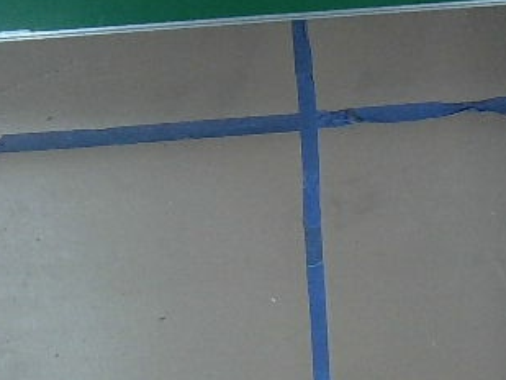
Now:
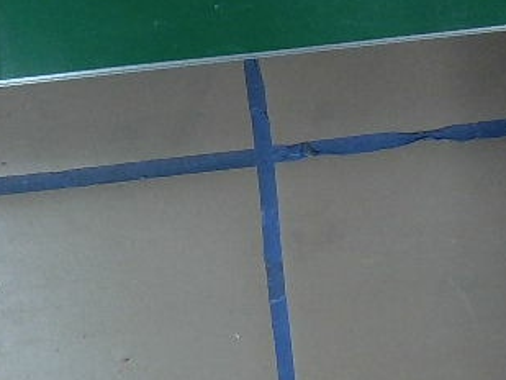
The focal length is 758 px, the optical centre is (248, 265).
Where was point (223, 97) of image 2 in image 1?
[270, 60]
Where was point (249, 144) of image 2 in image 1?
[294, 109]
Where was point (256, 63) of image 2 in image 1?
[304, 25]
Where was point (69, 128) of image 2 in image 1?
[116, 85]
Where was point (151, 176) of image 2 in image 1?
[195, 136]
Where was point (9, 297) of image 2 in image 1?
[49, 251]
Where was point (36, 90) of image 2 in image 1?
[85, 44]
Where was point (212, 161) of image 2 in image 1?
[256, 123]
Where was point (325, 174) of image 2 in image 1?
[367, 141]
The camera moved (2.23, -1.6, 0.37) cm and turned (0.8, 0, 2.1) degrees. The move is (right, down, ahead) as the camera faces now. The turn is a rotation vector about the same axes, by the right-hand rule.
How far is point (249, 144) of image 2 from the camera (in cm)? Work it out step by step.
In image 1: (294, 109)
Lens distortion: small
With the camera's turn undone = (294, 109) rotated by (-0.8, 0, -2.1) degrees = (288, 118)
Parallax in x = 288 − 249 = 39 px
Pixels from centre = 288 − 248 = 40 px
Depth = (focal length × move right − pixels from centre × move ahead) / parallax = (758 × 2.23 − 40 × 0.37) / 39 = (1690.34 − 14.8) / 39 = 1675.54 / 39 = 43.0 cm
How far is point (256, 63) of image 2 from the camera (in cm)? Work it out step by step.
In image 1: (304, 25)
Lens distortion: small
With the camera's turn undone = (304, 25) rotated by (-0.8, 0, -2.1) degrees = (295, 35)
Parallax in x = 295 − 256 = 39 px
Pixels from centre = 295 − 248 = 47 px
Depth = (focal length × move right − pixels from centre × move ahead) / parallax = (758 × 2.23 − 47 × 0.37) / 39 = (1690.34 − 17.39) / 39 = 1672.95 / 39 = 42.9 cm
